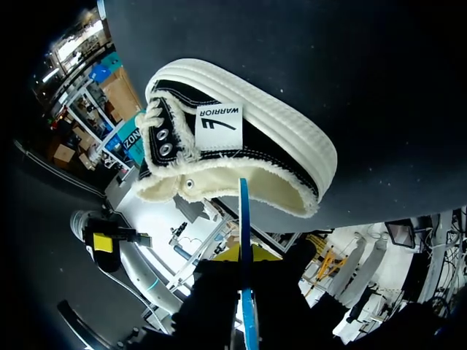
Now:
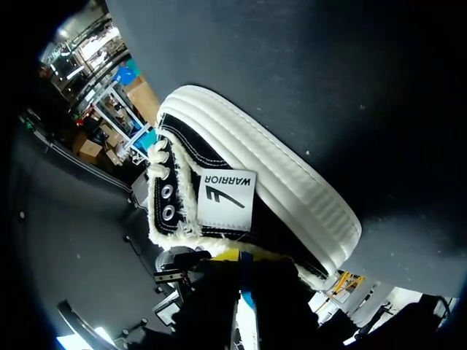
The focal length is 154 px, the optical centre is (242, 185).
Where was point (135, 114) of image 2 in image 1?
[106, 115]
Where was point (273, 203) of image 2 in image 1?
[259, 124]
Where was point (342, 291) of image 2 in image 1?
[325, 277]
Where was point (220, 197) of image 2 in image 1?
[214, 124]
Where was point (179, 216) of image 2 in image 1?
[178, 148]
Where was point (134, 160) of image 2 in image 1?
[106, 163]
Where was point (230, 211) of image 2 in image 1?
[224, 134]
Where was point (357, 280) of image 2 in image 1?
[338, 265]
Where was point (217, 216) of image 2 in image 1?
[213, 141]
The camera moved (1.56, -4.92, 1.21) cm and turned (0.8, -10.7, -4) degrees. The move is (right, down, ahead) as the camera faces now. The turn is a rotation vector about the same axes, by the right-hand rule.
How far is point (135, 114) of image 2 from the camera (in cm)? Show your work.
In image 1: (106, 115)
Lens distortion: too large to triangulate
Estimated depth ≈ 179.1 cm
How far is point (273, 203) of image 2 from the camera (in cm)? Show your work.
In image 1: (259, 124)
Lens distortion: small
Without the rotation = (259, 124) rotated by (-0.8, 10.7, 4) degrees = (293, 126)
Disparity in y = 126 - 203 = -77 px
Pixels from centre = 126 - 185 = -59 px
Depth = (focal length · move down - pixels from centre · move ahead) / disparity = (154 · (-4.92) - (-59) · 1.21) / (-77) = (-757.68 - (-71.39)) / (-77) = -686.29 / (-77) = 8.9 cm
